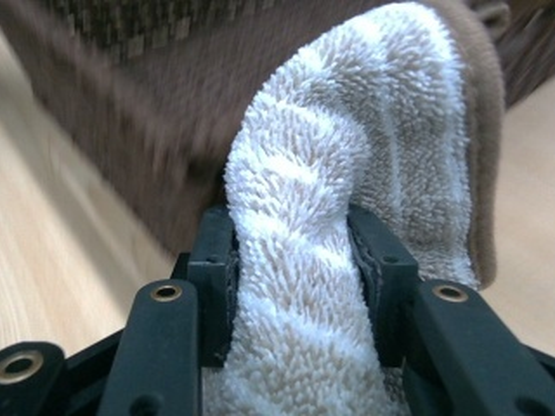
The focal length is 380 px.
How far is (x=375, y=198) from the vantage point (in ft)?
0.358

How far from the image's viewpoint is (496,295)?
0.199 metres

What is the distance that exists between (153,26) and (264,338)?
0.319 m

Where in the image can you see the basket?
(122, 104)

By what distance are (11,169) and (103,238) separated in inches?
4.06

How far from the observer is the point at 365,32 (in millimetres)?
92

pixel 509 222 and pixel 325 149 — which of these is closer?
pixel 325 149

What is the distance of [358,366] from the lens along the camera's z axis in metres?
0.076

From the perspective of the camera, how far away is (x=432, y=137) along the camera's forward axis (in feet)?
0.319

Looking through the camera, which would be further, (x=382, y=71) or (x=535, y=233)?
(x=535, y=233)

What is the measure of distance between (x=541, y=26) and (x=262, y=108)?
8.84 inches

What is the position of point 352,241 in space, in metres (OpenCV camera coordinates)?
(0.018, 0.008, 0.092)

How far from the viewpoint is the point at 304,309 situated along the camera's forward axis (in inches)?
3.08

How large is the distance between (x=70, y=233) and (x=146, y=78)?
145mm

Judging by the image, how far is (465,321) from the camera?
6.5 cm

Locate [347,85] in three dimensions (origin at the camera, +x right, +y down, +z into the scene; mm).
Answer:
(17, -30, 93)

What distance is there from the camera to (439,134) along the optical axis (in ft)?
0.318
